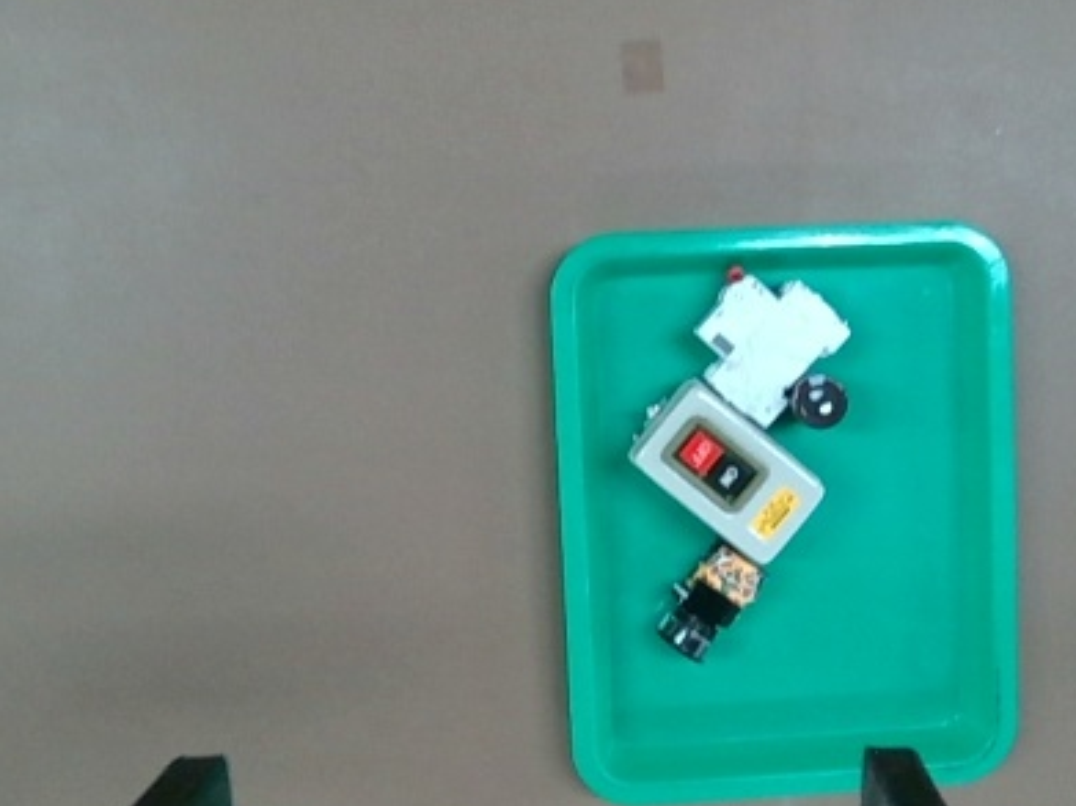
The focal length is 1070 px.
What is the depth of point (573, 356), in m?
0.601
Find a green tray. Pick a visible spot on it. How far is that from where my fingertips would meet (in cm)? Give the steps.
Where the fingertips would meet: at (552, 772), depth ≈ 16.4 cm
Green tray: at (876, 639), depth ≈ 64.6 cm
Ahead = object depth - fingertip depth = 64.6 - 16.4 = 48.2 cm
Right of the fingertips ≈ 16.6 cm
Down from the fingertips ≈ 10.2 cm
Distance = √(ahead² + right² + down²) = √(48.2² + 16.6² + 10.2²) = 52.0 cm
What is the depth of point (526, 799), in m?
0.644
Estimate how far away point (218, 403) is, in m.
0.620
